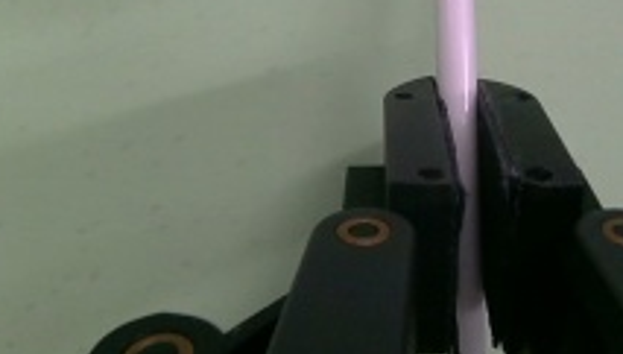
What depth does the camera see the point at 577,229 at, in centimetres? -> It's 7.2 cm away.
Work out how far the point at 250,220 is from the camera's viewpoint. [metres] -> Looks like 0.108 m.
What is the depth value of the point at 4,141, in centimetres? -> Roughly 9.8 cm from the viewpoint.
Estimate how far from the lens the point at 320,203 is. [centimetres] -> Close to 11.2 cm.
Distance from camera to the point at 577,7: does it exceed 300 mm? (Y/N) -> N.
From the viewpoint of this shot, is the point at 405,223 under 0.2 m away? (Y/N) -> Y.
